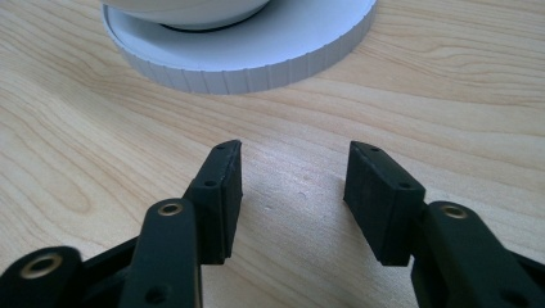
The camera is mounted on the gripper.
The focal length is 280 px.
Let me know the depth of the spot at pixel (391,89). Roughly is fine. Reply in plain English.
From the lens, the spot at pixel (391,89) is about 135 millimeters away.
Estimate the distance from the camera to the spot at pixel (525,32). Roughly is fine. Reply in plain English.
The z-distance from the camera to the spot at pixel (525,32) is 149 millimeters.
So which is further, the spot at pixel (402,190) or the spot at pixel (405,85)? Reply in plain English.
Comparing how far the spot at pixel (402,190) and the spot at pixel (405,85) are from the camera, the farther is the spot at pixel (405,85).
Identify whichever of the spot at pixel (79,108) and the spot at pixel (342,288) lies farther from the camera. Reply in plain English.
Of the pair the spot at pixel (79,108) and the spot at pixel (342,288), the one farther out is the spot at pixel (79,108).
